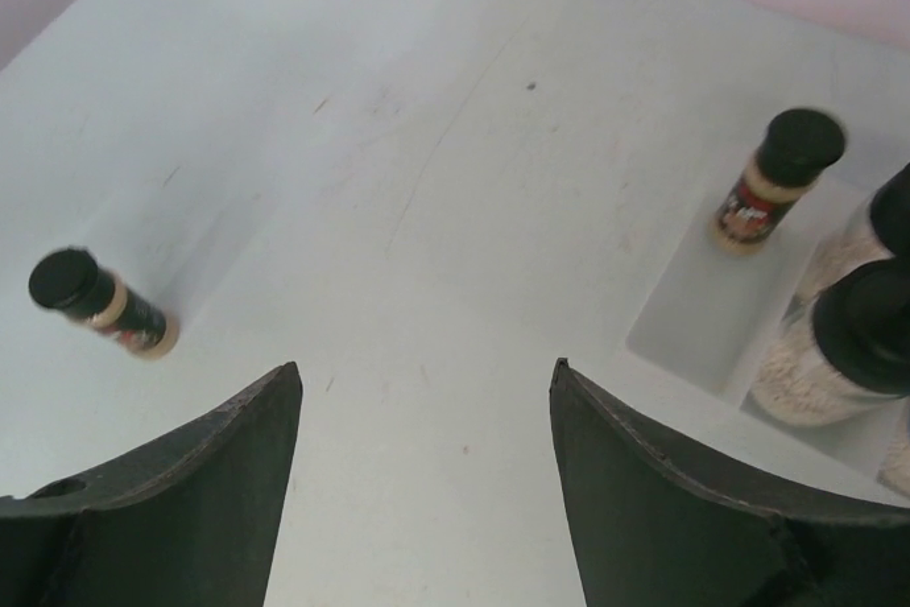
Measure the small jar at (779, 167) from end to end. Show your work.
Actual size ≈ 10.4 cm
Edges: (716, 241), (827, 114)
Size in the image = √((827 - 716)² + (241 - 114)²) = 169 px
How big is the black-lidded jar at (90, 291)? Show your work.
Actual size ≈ 10.6 cm
Edges: (38, 265), (177, 336)
Size in the image = √((177 - 38)² + (336 - 265)²) = 156 px
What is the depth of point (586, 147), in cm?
45.1
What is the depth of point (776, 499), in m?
0.068
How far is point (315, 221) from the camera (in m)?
0.452
